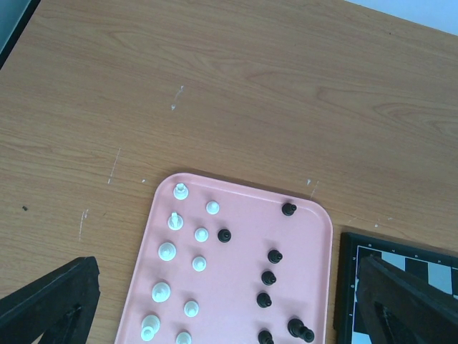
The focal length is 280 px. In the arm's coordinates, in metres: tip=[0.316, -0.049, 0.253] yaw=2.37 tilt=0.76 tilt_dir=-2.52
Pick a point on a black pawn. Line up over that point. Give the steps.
Black pawn: at (298, 330)
Going straight down, the gripper lands at: (194, 267)
Gap right in the image ≈ 0.114 m
Gap up in the image ≈ -0.066 m
Image right, in the arm's axes = (cos(yaw), sin(yaw)) = (cos(2.37), sin(2.37)) = (-0.717, 0.697)
Image up, in the arm's axes = (-sin(yaw), cos(yaw)) = (-0.697, -0.717)
Move = gap right · image right + gap up · image up = 0.114 · (-0.717, 0.697) + (-0.066) · (-0.697, -0.717) = (-0.036, 0.127) m
Target = tip + move = (0.316, -0.049) + (-0.036, 0.127) = (0.280, 0.078) m
Length of the move = √((-0.036)² + 0.127²) = 0.132 m
Lined up already (within 0.02 m)? 0.132 ≥ 0.02, so no
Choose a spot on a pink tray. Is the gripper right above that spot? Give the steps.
Pink tray: at (225, 290)
Going straight down, the gripper lands at: (194, 267)
Gap right in the image ≈ 0.035 m
Gap up in the image ≈ -0.026 m
Image right, in the arm's axes = (cos(yaw), sin(yaw)) = (cos(2.37), sin(2.37)) = (-0.717, 0.697)
Image up, in the arm's axes = (-sin(yaw), cos(yaw)) = (-0.697, -0.717)
Move = gap right · image right + gap up · image up = 0.035 · (-0.717, 0.697) + (-0.026) · (-0.697, -0.717) = (-0.007, 0.043) m
Target = tip + move = (0.316, -0.049) + (-0.007, 0.043) = (0.309, -0.006) m
Length of the move = √((-0.007)² + 0.043²) = 0.044 m
Lined up (within 0.02 m)? 0.044 ≥ 0.02, so no
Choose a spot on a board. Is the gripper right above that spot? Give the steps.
Board: at (434, 268)
Going straight down, the gripper lands at: (194, 267)
Gap right in the image ≈ 0.298 m
Gap up in the image ≈ -0.002 m
Image right, in the arm's axes = (cos(yaw), sin(yaw)) = (cos(2.37), sin(2.37)) = (-0.717, 0.697)
Image up, in the arm's axes = (-sin(yaw), cos(yaw)) = (-0.697, -0.717)
Move = gap right · image right + gap up · image up = 0.298 · (-0.717, 0.697) + (-0.002) · (-0.697, -0.717) = (-0.212, 0.209) m
Target = tip + move = (0.316, -0.049) + (-0.212, 0.209) = (0.104, 0.160) m
Length of the move = √((-0.212)² + 0.209²) = 0.298 m
Lined up (within 0.02 m)? 0.298 ≥ 0.02, so no
